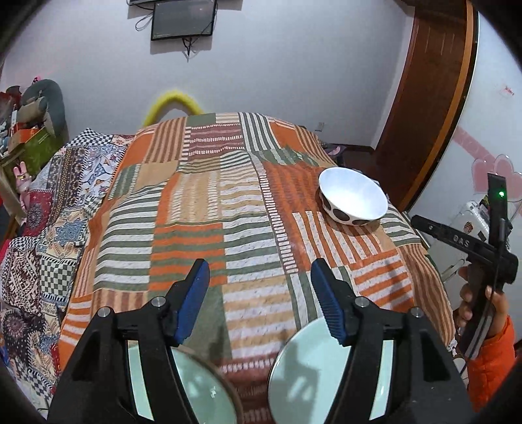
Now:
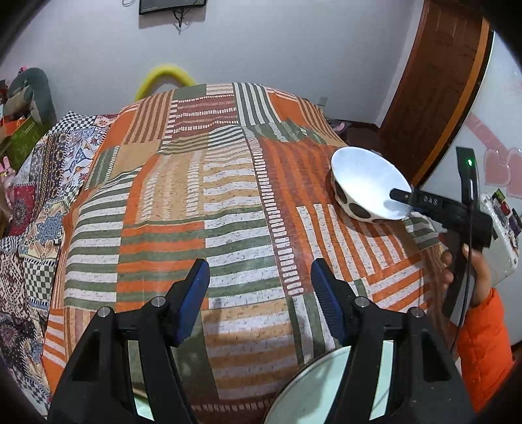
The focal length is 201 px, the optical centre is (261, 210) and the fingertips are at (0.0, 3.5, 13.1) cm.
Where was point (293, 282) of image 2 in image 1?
[290, 264]
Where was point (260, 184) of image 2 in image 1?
[264, 197]
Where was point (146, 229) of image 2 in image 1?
[176, 228]
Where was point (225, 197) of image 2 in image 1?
[238, 206]
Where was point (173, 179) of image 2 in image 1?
[196, 192]
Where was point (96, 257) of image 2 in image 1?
[131, 249]
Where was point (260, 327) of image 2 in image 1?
[267, 295]
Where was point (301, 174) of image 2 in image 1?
[296, 189]
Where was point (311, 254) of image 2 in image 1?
[304, 245]
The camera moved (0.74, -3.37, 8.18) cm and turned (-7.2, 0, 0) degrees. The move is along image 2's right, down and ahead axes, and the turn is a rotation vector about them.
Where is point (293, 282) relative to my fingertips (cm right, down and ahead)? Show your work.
Same point in image 1: (290, 264)
Lens distortion: small
With the camera's turn undone = (290, 264) rotated by (7.2, 0, 0) degrees = (289, 238)
Shift in y = 238 − 282 = -44 px
Pixels from centre = 238 − 210 = 28 px
Depth = (focal length × move down − pixels from centre × move ahead) / shift = (201 × (-3.37) − 28 × 8.18) / (-44) = (-677.37 − 229.04) / (-44) = -906.41 / (-44) = 20.6 cm
Right of the camera ≈ 3.5 cm
Down from the camera ≈ 7.8 cm
Offset = (right, down, depth) − fingertips = (3.5, 7.8, 20.6) − (0.0, 3.5, 13.1) = (3.5, 4.3, 7.5) cm
If I closed now, would that point be between the fingertips? no
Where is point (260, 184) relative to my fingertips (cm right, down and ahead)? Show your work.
Same point in image 1: (264, 197)
Lens distortion: small
With the camera's turn undone = (264, 197) rotated by (7.2, 0, 0) degrees = (264, 171)
Shift in y = 171 − 184 = -13 px
Pixels from centre = 171 − 210 = -39 px
Depth = (focal length × move down − pixels from centre × move ahead) / shift = (201 × (-3.37) − (-39) × 8.18) / (-13) = (-677.37 − (-319.02)) / (-13) = -358.35 / (-13) = 27.6 cm
Right of the camera = (x − centre x) × depth / focal length = (260 − 261) × 27.6 / 201 = -0.1 cm
Down from the camera = (y − centre y) × depth / focal length = (184 − 210) × 27.6 / 201 = -3.6 cm
Offset = (right, down, depth) − fingertips = (-0.1, -3.6, 27.6) − (0.0, 3.5, 13.1) = (-0.1, -7.1, 14.5) cm
If I closed now, would that point be between the fingertips? no
